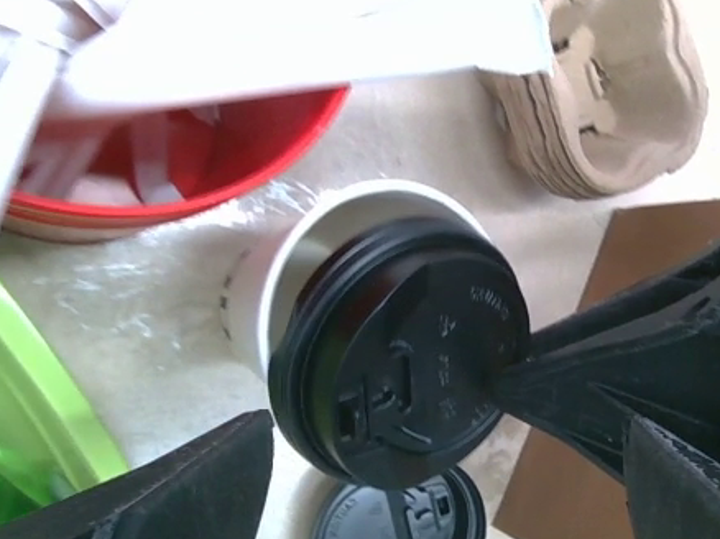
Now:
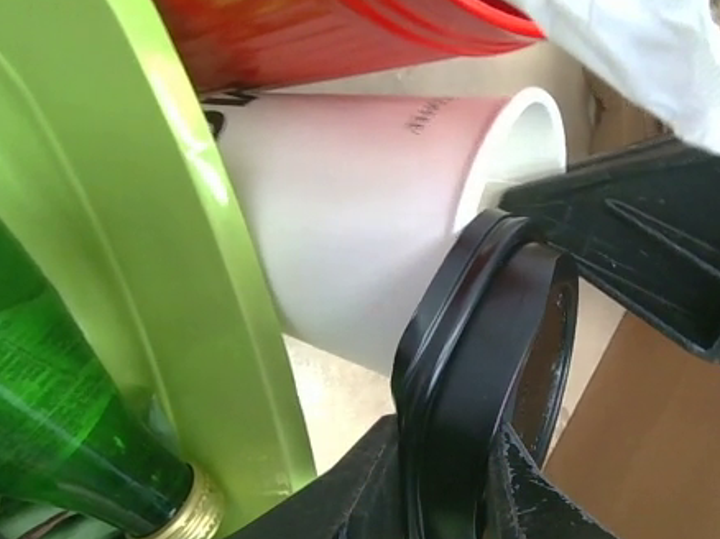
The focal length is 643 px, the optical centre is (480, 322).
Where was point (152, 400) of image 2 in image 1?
[54, 471]
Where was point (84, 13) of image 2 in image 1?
out of view
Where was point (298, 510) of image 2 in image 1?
on the gripper
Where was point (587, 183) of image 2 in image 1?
moved
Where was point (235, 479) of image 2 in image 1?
hidden
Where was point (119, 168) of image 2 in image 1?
out of view
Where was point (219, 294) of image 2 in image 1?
[23, 378]
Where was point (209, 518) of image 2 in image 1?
out of view
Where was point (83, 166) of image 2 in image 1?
out of view
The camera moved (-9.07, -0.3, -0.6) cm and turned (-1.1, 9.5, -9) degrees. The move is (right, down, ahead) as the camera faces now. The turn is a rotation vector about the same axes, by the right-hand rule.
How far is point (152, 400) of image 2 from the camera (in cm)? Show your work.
In image 1: (54, 471)
Lens distortion: small
Without the rotation = (54, 471) rotated by (1.1, -9.5, 9) degrees = (-139, 391)
Shift in x = -139 - 152 = -291 px
Pixels from centre = -139 - 480 = -619 px
Depth = (focal length × move right - pixels from centre × move ahead) / shift = (643 × (-9.07) - (-619) × (-0.6)) / (-291) = (-5832.01 - 371.4) / (-291) = -6203.41 / (-291) = 21.3 cm
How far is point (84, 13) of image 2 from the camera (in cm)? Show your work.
In image 1: out of view, so can't triangulate
Depth ≈ 13.1 cm
